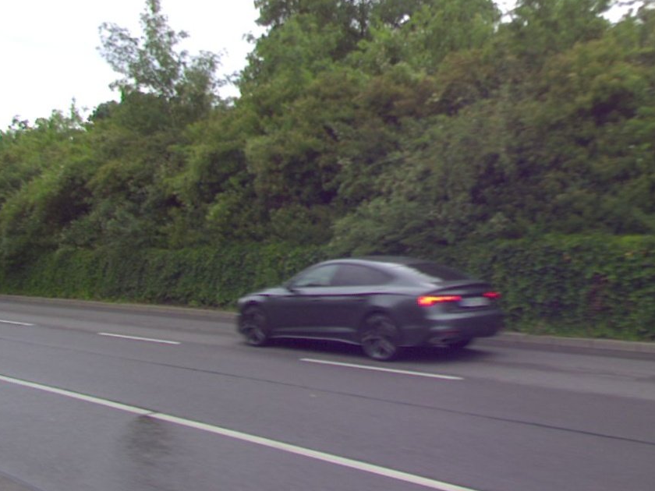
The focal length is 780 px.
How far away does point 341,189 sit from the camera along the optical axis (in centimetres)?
1702

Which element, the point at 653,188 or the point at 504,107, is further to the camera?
the point at 504,107

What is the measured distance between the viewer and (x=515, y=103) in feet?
47.8

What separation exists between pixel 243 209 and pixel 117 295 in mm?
5413

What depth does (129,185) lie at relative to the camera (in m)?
24.5

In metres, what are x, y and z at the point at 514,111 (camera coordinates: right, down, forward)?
(3.31, -2.30, 13.48)

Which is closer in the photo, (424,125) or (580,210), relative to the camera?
(580,210)

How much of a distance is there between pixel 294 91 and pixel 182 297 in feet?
20.6

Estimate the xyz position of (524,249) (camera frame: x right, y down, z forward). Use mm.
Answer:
(3346, 51, 12884)

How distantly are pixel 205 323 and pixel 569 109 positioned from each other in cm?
949

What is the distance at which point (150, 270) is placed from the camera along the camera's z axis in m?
21.9

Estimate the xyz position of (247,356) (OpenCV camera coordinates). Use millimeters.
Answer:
(-1173, 1631, 11992)

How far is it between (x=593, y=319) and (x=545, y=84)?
4201 mm

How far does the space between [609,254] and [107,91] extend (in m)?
20.3

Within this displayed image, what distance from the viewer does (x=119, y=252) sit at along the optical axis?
2467 centimetres

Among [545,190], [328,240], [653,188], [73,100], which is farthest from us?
[73,100]

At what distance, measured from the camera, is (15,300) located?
27.8m

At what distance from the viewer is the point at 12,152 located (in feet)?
126

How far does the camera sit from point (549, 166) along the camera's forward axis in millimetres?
12865

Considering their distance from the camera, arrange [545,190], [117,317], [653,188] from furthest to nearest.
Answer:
[117,317] > [545,190] > [653,188]

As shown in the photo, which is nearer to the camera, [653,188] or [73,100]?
[653,188]

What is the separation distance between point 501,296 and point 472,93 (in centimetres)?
810

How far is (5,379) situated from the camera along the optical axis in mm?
10268
